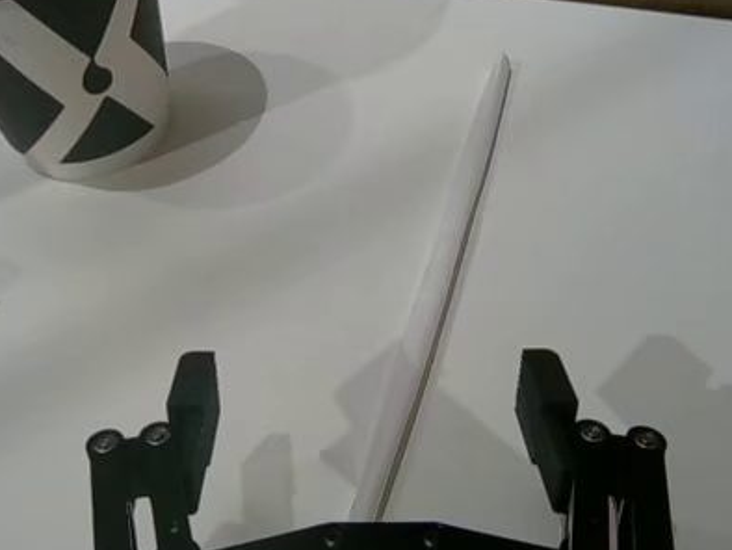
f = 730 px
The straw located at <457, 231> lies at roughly 25 cm from the camera.
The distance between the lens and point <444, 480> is 20 cm.
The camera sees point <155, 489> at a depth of 14 cm.
